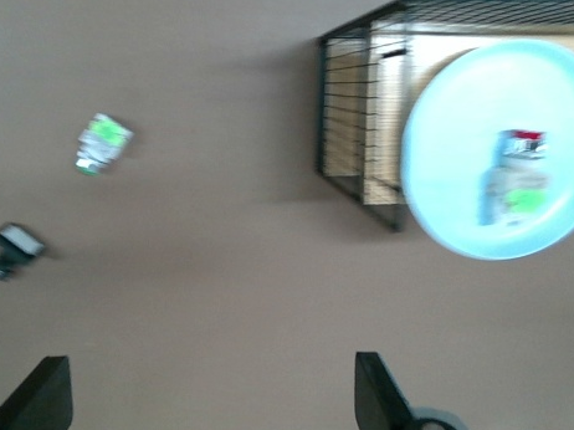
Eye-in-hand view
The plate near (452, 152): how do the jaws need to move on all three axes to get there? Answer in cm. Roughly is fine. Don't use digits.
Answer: right: nineteen centimetres; up: seven centimetres; forward: twenty-five centimetres
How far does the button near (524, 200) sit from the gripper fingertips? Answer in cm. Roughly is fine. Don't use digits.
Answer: thirty-six centimetres
